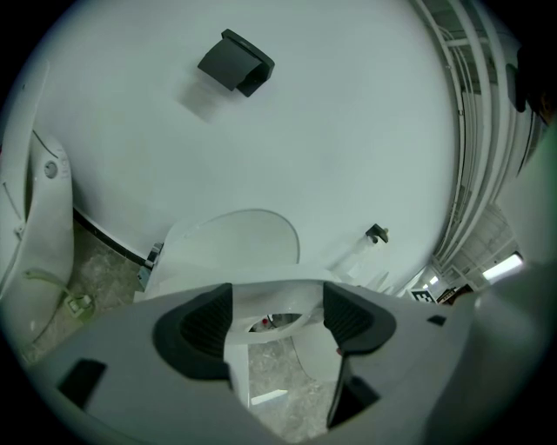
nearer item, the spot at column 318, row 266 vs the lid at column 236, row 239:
The lid at column 236, row 239.
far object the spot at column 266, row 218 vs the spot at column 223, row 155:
The spot at column 223, row 155.
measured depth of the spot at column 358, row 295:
63 mm.
